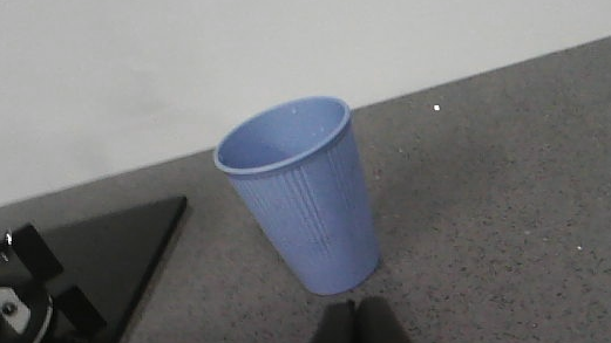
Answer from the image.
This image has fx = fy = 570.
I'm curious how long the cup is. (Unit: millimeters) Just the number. 119
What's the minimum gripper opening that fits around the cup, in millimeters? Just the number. 68
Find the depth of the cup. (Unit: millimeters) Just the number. 291
